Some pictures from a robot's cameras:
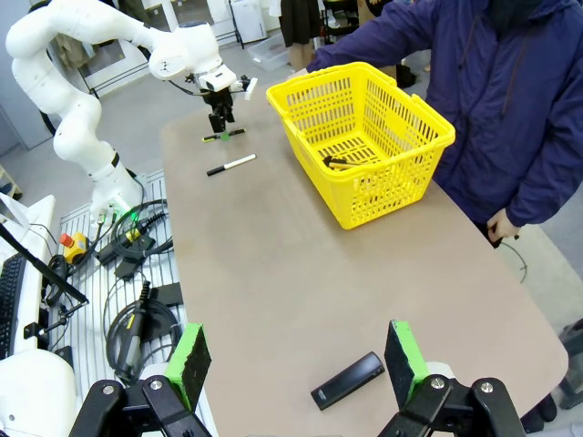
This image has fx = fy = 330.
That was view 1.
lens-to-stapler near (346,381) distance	17.3 inches
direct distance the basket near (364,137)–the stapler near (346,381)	23.6 inches
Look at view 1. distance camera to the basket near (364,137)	32.0 inches
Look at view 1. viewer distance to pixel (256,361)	20.5 inches
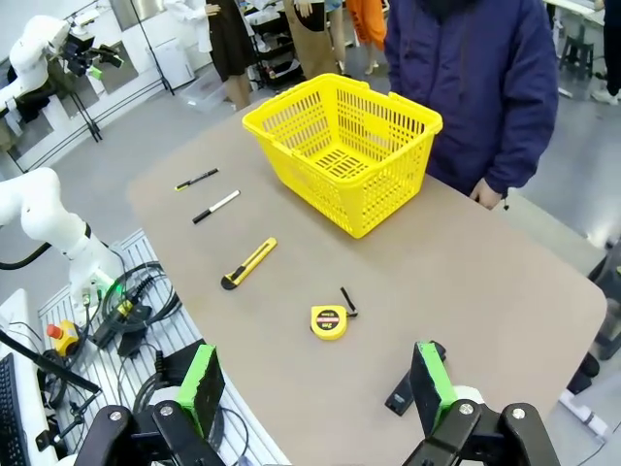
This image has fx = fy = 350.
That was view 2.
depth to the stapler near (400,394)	17.9 inches
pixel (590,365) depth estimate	44.2 inches
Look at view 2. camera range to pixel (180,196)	35.8 inches
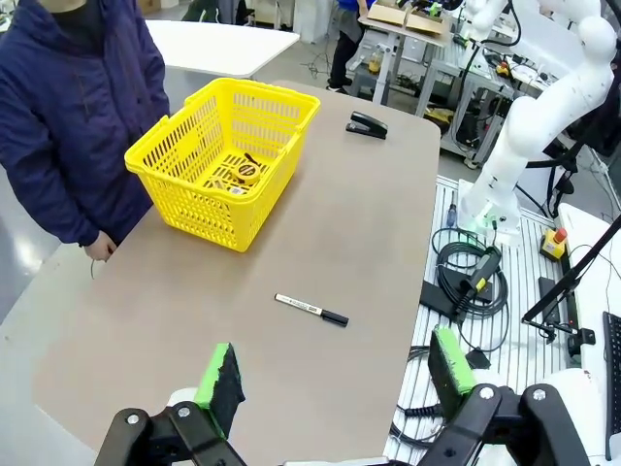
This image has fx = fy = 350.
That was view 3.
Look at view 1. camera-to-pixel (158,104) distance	124.4 inches
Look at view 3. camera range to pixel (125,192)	32.1 inches
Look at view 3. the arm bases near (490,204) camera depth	37.1 inches
